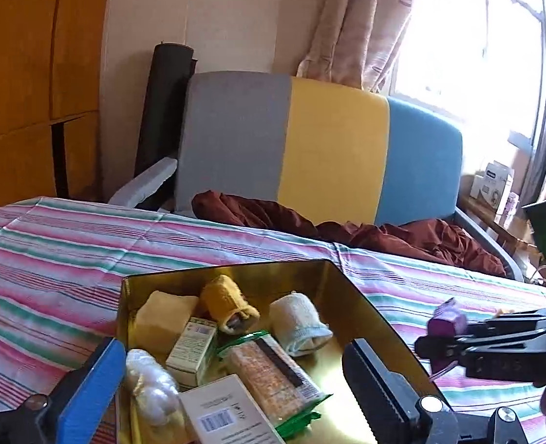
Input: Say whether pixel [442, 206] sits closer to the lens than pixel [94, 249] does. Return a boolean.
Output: False
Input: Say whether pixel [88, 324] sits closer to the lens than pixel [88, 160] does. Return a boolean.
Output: True
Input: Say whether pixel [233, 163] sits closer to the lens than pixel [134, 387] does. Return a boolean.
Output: False
